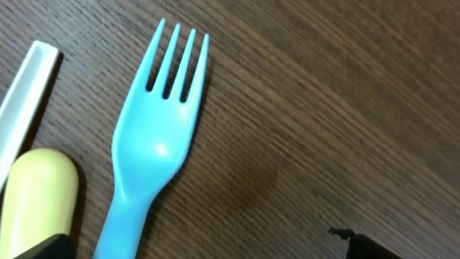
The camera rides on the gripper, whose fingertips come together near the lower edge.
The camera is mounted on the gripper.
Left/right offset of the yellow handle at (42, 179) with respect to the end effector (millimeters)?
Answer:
54 millimeters left, more or less.
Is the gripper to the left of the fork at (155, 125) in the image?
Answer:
no
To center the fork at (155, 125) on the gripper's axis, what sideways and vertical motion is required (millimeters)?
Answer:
Go 18 millimeters left and 25 millimeters up.
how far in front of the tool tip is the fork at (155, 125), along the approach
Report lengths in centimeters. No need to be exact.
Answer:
Around 3 centimeters forward.
